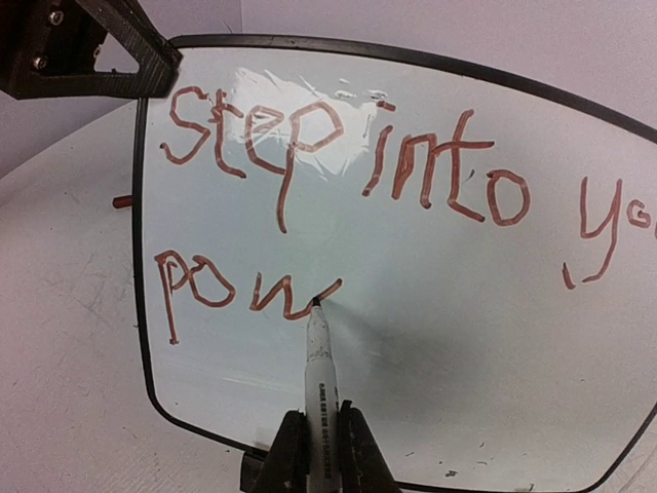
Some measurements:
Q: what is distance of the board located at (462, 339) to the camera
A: 13.1 centimetres
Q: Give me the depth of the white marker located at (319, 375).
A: 9.8 centimetres
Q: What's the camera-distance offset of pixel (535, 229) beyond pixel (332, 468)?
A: 4.4 centimetres
